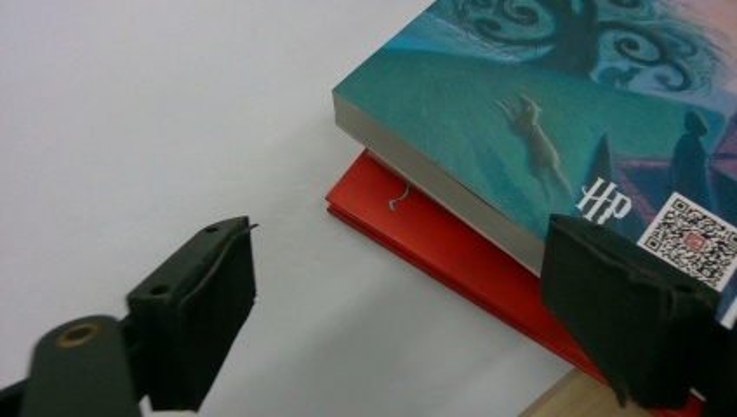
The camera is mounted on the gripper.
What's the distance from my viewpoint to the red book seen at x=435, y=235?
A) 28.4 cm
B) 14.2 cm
B) 14.2 cm
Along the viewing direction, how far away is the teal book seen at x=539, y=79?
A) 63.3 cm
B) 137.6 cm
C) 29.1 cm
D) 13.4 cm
D) 13.4 cm
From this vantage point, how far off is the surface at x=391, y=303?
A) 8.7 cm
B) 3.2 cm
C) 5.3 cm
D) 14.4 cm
D) 14.4 cm
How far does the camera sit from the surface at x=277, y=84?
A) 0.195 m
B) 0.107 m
A) 0.195 m
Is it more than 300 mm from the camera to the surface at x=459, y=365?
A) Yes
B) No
B) No
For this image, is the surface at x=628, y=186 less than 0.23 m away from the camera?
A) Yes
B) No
A) Yes
